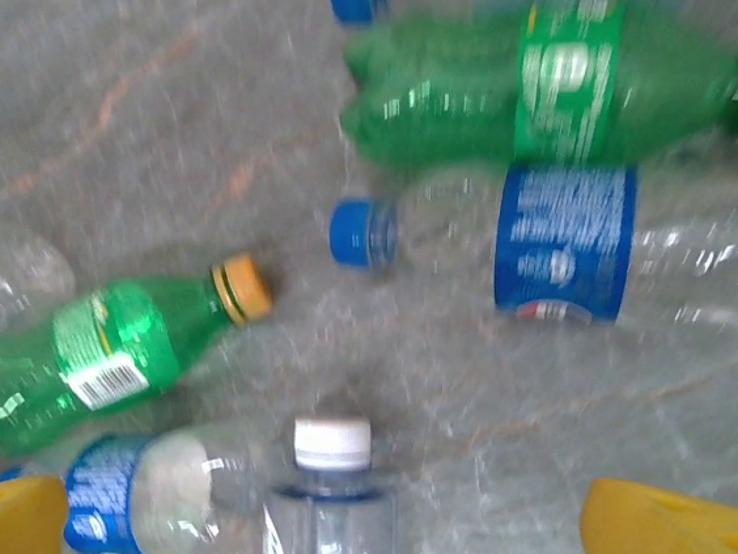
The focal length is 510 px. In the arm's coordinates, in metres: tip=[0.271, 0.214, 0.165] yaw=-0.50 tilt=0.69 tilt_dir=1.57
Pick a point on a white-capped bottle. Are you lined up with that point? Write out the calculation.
White-capped bottle: pixel (331, 525)
Going straight down, the gripper lands at: (447, 431)
Offset right in the picture ≈ -0.036 m
Offset up in the picture ≈ -0.031 m
Picture right, in the arm's axes = (cos(yaw), sin(yaw)) = (cos(-0.50), sin(-0.50)) = (0.878, -0.479)
Picture up, in the arm's axes = (-sin(yaw), cos(yaw)) = (0.479, 0.878)
Move = offset right × picture right + offset up × picture up = -0.036 × (0.878, -0.479) + (-0.031) × (0.479, 0.878) = (-0.046, -0.010) m
New position = tip + move = (0.271, 0.214) + (-0.046, -0.010) = (0.225, 0.204) m
Distance to move = √((-0.046)² + (-0.010)²) = 0.047 m
Lined up (within 0.02 m)? 0.047 ≥ 0.02, so no
